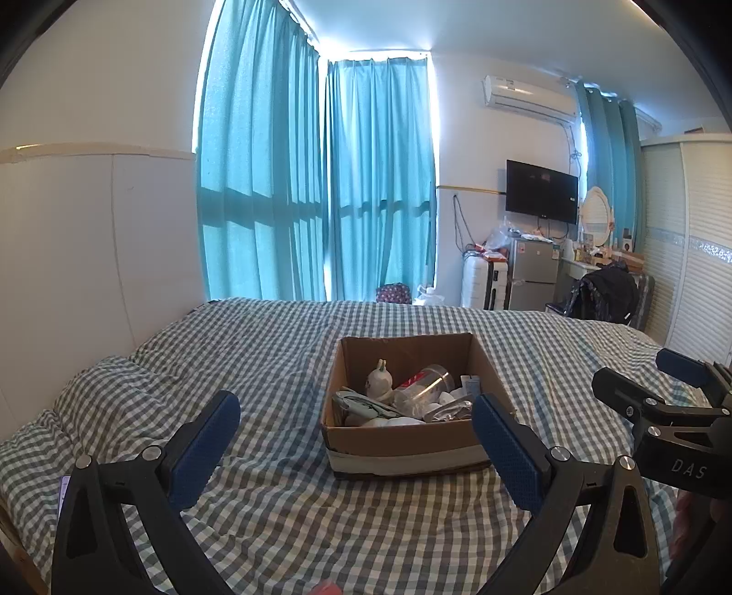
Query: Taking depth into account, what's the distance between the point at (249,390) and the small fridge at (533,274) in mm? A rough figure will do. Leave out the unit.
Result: 1999
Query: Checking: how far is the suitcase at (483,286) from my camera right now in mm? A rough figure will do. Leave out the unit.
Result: 1819
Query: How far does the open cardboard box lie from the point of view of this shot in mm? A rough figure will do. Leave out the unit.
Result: 275
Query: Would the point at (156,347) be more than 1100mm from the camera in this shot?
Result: no
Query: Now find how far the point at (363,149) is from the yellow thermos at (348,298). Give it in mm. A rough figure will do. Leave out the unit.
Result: no yellow thermos visible
